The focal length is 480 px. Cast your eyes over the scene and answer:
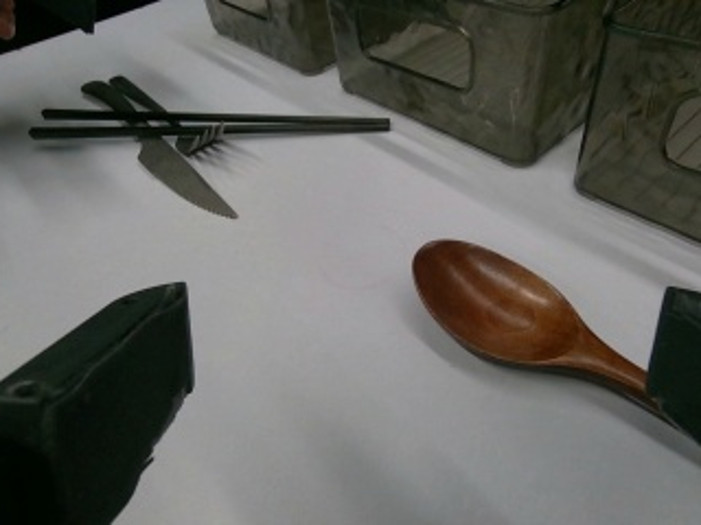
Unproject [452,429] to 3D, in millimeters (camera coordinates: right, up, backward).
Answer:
(33, -54, -152)

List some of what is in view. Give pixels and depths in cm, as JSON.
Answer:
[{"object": "spoon", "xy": [502, 300], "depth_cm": 16.7}, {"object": "chopsticks", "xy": [244, 117], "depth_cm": 30.9}]

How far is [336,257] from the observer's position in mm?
215

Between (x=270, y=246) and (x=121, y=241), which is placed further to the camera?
(x=121, y=241)

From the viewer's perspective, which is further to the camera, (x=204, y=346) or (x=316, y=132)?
(x=316, y=132)

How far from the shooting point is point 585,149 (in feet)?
0.67

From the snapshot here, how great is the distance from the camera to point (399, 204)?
231 millimetres

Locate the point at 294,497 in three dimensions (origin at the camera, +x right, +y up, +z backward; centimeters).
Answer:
(-1.7, -7.3, -14.7)

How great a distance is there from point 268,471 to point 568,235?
0.495 feet

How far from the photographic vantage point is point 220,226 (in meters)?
0.24

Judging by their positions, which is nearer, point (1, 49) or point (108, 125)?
point (108, 125)

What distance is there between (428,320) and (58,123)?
0.32m

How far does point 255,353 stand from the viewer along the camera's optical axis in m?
0.19

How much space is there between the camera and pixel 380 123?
27.7cm

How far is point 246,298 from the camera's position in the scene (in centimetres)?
20.7

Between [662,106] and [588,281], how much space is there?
2.75 inches

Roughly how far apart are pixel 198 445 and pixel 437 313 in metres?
0.09

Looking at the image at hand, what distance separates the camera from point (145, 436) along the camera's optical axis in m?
0.07
